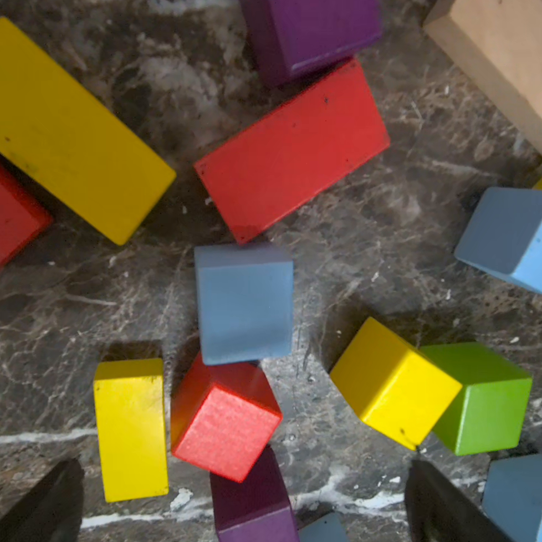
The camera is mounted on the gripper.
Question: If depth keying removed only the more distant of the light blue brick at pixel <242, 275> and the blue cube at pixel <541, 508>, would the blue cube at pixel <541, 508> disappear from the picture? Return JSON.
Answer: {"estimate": "yes"}

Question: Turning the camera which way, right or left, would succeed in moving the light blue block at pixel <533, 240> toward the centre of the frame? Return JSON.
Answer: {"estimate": "right"}

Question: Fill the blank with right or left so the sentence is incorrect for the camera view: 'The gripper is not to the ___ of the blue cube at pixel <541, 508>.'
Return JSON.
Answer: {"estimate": "left"}

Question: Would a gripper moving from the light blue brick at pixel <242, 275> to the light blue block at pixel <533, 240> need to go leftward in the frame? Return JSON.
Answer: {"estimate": "no"}

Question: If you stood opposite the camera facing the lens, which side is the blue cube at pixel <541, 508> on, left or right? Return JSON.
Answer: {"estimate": "left"}

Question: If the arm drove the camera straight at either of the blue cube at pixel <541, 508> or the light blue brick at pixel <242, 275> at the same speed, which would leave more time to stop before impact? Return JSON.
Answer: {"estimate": "the blue cube"}

